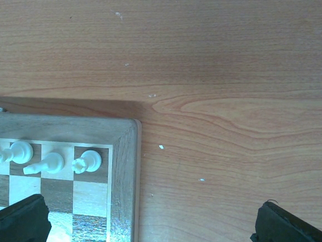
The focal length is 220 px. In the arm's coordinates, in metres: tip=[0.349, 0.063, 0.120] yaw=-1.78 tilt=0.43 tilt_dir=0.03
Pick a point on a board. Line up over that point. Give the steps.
Board: pixel (90, 199)
Spot straight below the gripper: (167, 166)
Error right in the picture ≈ -0.065 m
Error up in the picture ≈ -0.025 m
Picture right, in the arm's axes = (cos(yaw), sin(yaw)) = (cos(-1.78), sin(-1.78)) = (-0.208, -0.978)
Picture up, in the arm's axes = (-sin(yaw), cos(yaw)) = (0.978, -0.208)
Move = error right × picture right + error up × picture up = -0.065 × (-0.208, -0.978) + (-0.025) × (0.978, -0.208) = (-0.011, 0.069) m
New position = tip + move = (0.349, 0.063) + (-0.011, 0.069) = (0.338, 0.132) m
Distance to move = √((-0.011)² + 0.069²) = 0.070 m
Lined up to begin with (within 0.02 m)? 0.070 ≥ 0.02, so no
